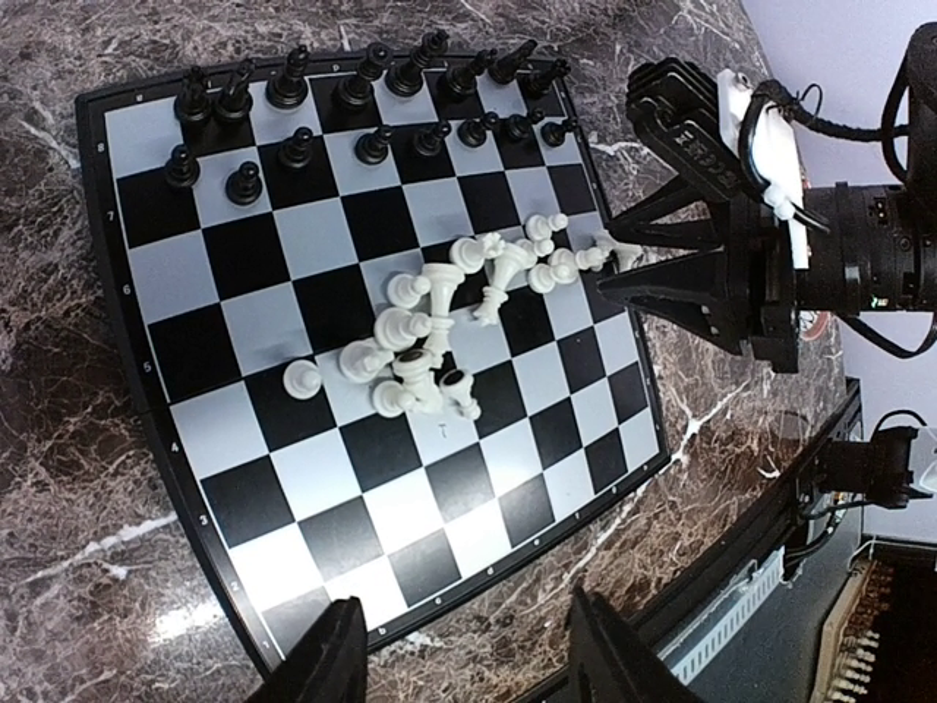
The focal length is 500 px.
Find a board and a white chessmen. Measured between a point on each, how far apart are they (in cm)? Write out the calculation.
Board: at (316, 501), depth ≈ 20.1 cm
White chessmen: at (300, 377), depth ≈ 18.6 cm
Offset in the image plane ≈ 5.4 cm
Depth offset = 20.1 - 18.6 = 1.5 cm
Distance = √(offset in the image plane² + depth offset²) = √(5.4² + 1.5²) = 5.6 cm
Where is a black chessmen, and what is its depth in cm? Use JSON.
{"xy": [404, 76], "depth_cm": 21.9}
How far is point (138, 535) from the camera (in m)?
0.176
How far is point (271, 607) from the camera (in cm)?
18.8
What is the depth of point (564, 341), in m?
0.272
